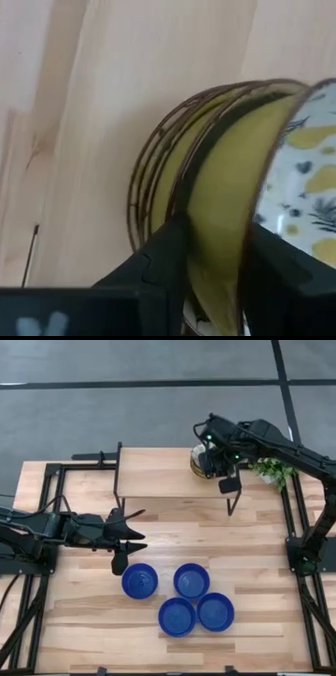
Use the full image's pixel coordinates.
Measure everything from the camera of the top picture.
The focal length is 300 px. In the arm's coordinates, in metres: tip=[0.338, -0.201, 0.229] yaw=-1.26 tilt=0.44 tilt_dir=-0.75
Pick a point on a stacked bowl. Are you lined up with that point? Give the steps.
Stacked bowl: pixel (253, 177)
Going straight down, the gripper lands at: (106, 157)
Offset right in the picture ~ 0.000 m
Offset up in the picture ~ 0.020 m (measured in the arm's xy plane; from this camera angle, the point appears below the landing spot)
Picture right, in the arm's axes = (cos(yaw), sin(yaw)) = (cos(-1.26), sin(-1.26)) = (0.306, -0.952)
Picture up, in the arm's axes = (-sin(yaw), cos(yaw)) = (0.952, 0.306)
Move = offset right * picture right + offset up * picture up = 0.000 * (0.306, -0.952) + 0.020 * (0.952, 0.306) = (0.019, 0.006) m
Target = tip + move = (0.338, -0.201) + (0.019, 0.006) = (0.357, -0.195) m
Distance to move = sqrt(0.019**2 + 0.006**2) = 0.01992 m
Lined up (within 0.02 m)? 0.01992 < 0.02, so yes
